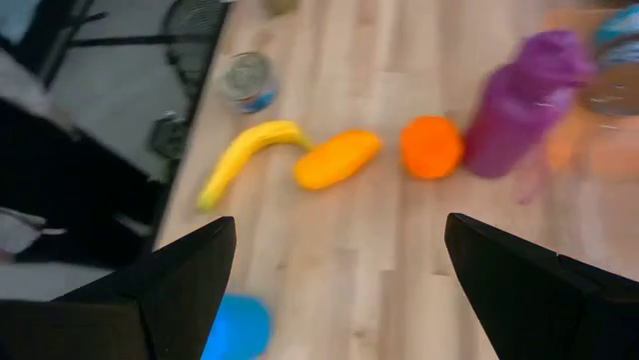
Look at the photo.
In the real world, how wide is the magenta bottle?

I'd say 67 millimeters.

